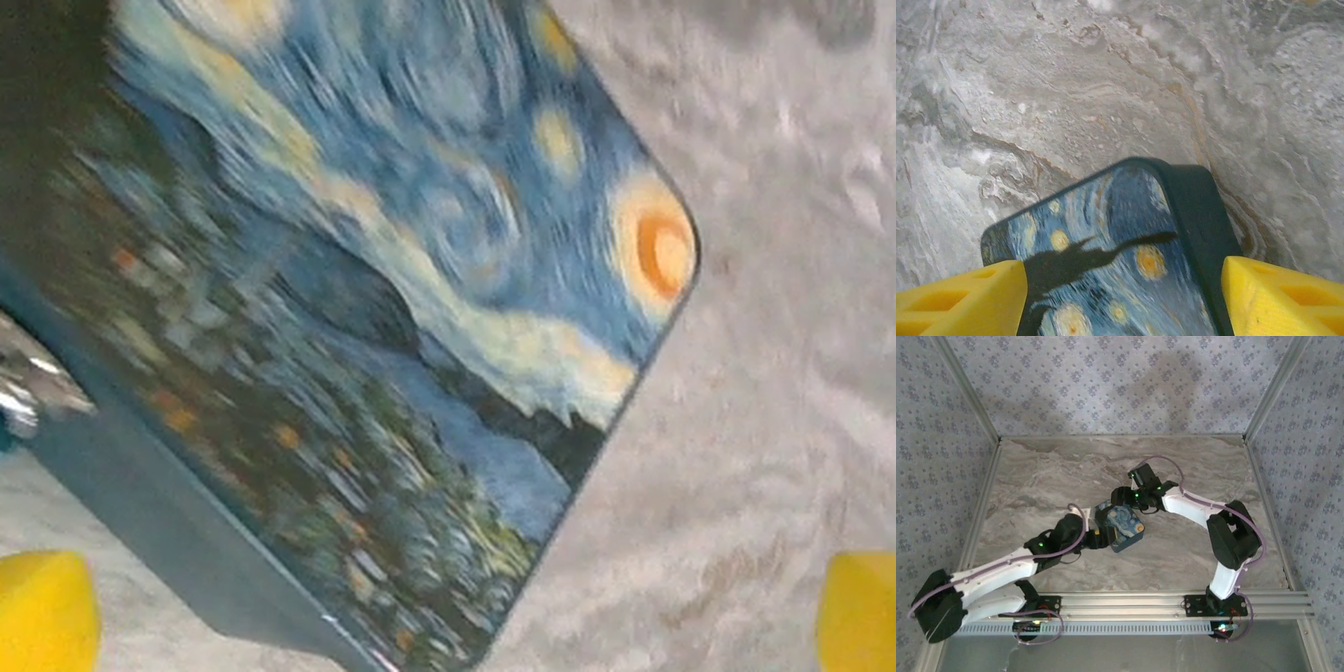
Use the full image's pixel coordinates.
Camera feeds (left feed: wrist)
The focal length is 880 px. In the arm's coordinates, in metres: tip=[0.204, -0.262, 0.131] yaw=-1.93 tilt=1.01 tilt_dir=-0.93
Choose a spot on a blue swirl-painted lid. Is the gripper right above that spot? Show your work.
Blue swirl-painted lid: pixel (368, 180)
Where the gripper would land: (246, 588)
Gap right in the image ~ 0.014 m
Gap up in the image ~ 0.065 m
Image right, in the arm's axes = (cos(yaw), sin(yaw)) = (cos(-1.93), sin(-1.93)) = (-0.352, -0.936)
Image up, in the arm's axes = (-sin(yaw), cos(yaw)) = (0.936, -0.352)
Move = gap right * image right + gap up * image up = 0.014 * (-0.352, -0.936) + 0.065 * (0.936, -0.352) = (0.056, -0.036) m
Goal = tip + move = (0.204, -0.262) + (0.056, -0.036) = (0.260, -0.298) m
Distance to move = sqrt(0.056**2 + (-0.036)**2) = 0.067 m
Lined up (within 0.02 m)? 0.067 >= 0.02, so no
